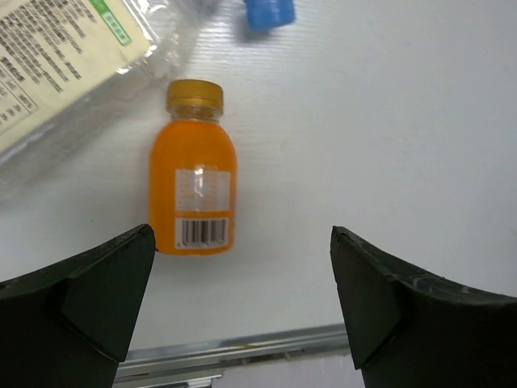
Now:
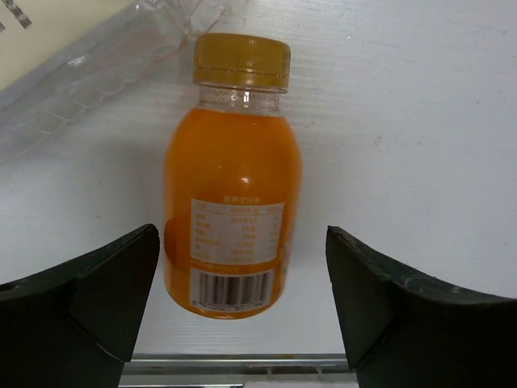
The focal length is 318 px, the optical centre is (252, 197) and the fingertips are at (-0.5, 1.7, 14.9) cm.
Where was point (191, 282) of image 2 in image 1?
[176, 229]
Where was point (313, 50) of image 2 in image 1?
[231, 91]
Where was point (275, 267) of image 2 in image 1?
[228, 217]
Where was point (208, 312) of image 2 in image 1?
[188, 250]
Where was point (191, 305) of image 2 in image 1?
[176, 247]
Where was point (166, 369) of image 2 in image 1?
[151, 374]
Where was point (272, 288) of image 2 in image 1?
[228, 233]
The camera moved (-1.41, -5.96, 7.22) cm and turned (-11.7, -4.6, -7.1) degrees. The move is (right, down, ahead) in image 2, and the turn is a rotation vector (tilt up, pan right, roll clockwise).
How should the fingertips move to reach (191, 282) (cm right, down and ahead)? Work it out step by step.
Same point in image 1: (176, 229)
Lens distortion: small
With the camera's turn undone = (176, 229) rotated by (11.7, 4.6, 7.1) degrees = (203, 156)
Disparity in y = 156 - 282 = -126 px
Pixels from centre = 156 - 197 = -41 px
Depth = (focal length * move down - pixels from centre * move ahead) / disparity = (318 * (-5.96) - (-41) * 7.22) / (-126) = (-1895.28 - (-296.02)) / (-126) = -1599.26 / (-126) = 12.7 cm
Right of the camera = (x - centre x) * depth / focal length = (191 - 252) * 12.7 / 318 = -2.4 cm
Down from the camera = (y - centre y) * depth / focal length = (282 - 197) * 12.7 / 318 = 3.4 cm
Offset = (right, down, depth) - fingertips = (-2.4, 3.4, 12.7) - (-0.5, 1.7, 14.9) = (-1.9, 1.7, -2.2) cm
Between the fingers? maybe
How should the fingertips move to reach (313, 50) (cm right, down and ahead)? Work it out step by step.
Same point in image 1: (231, 91)
Lens distortion: small
With the camera's turn undone = (231, 91) rotated by (11.7, 4.6, 7.1) degrees = (275, 12)
Disparity in x = 275 - 313 = -38 px
Pixels from centre = 275 - 252 = 23 px
Depth = (focal length * move right - pixels from centre * move ahead) / disparity = (318 * (-1.41) - 23 * 7.22) / (-38) = (-448.38 - 166.06) / (-38) = -614.44 / (-38) = 16.2 cm
Right of the camera = (x - centre x) * depth / focal length = (313 - 252) * 16.2 / 318 = 3.1 cm
Down from the camera = (y - centre y) * depth / focal length = (50 - 197) * 16.2 / 318 = -7.5 cm
Offset = (right, down, depth) - fingertips = (3.1, -7.5, 16.2) - (-0.5, 1.7, 14.9) = (3.6, -9.2, 1.3) cm
Between the fingers? no
